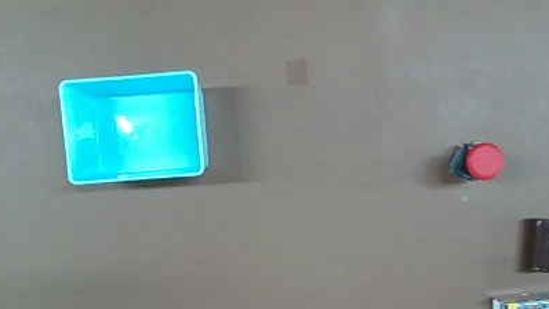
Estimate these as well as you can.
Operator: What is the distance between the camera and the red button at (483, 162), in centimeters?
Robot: about 54.7 centimeters
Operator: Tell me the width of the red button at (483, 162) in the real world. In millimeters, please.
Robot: about 38 millimeters
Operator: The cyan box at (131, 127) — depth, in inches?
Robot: about 24.4 inches
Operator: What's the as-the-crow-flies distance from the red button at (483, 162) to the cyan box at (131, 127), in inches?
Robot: about 15.4 inches
